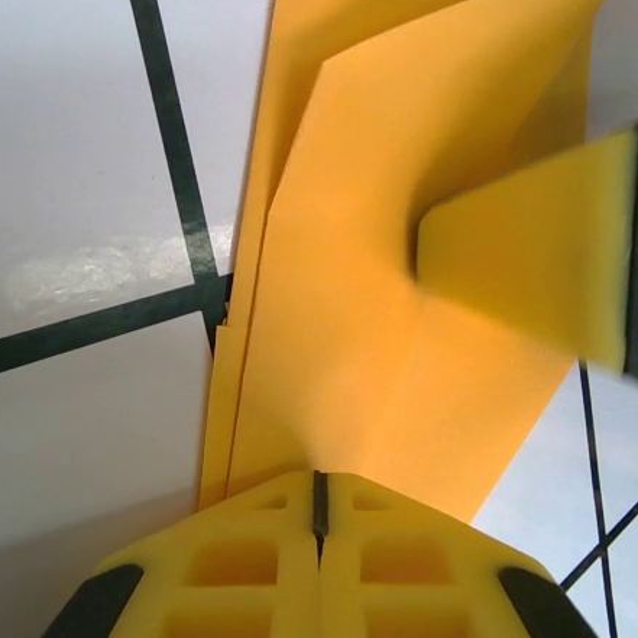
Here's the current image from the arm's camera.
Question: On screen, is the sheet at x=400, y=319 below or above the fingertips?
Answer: Above.

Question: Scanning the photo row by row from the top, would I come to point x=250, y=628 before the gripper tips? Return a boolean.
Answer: False.

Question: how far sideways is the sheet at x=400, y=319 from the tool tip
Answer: 1.5 cm to the right.

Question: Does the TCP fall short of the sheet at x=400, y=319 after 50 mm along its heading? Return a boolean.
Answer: False

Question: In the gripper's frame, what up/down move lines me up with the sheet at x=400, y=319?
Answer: 2.0 cm up.

